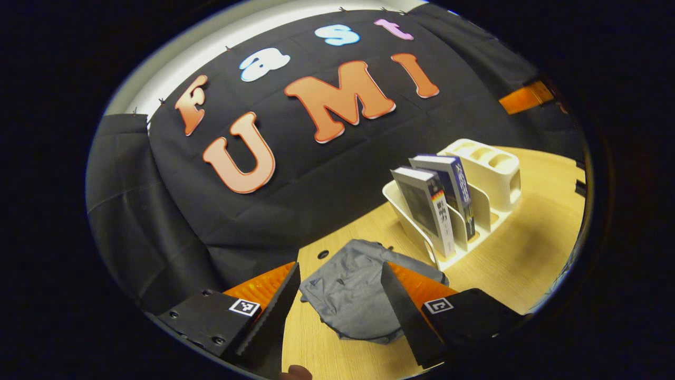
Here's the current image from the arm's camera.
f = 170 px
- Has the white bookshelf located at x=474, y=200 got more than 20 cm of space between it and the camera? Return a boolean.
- True
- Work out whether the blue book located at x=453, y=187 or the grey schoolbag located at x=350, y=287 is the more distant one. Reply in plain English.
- Between the blue book located at x=453, y=187 and the grey schoolbag located at x=350, y=287, the more distant from the lens is the grey schoolbag.
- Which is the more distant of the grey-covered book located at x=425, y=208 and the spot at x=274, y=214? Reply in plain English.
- In this photo, of the grey-covered book located at x=425, y=208 and the spot at x=274, y=214, the more distant one is the spot at x=274, y=214.
